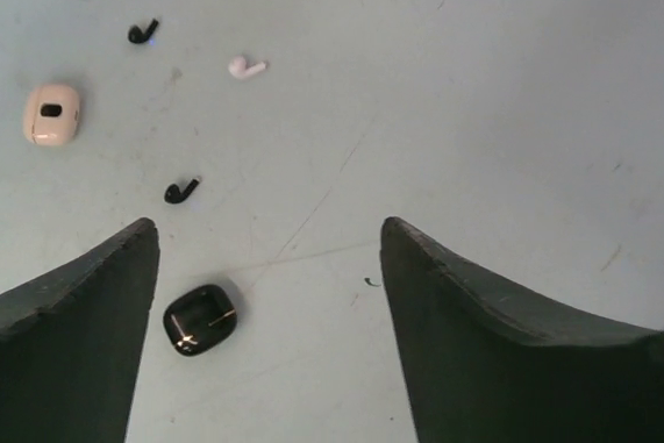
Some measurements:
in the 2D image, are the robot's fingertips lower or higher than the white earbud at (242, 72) lower
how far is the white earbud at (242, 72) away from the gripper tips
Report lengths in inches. 11.7
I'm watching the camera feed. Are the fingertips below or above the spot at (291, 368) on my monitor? above
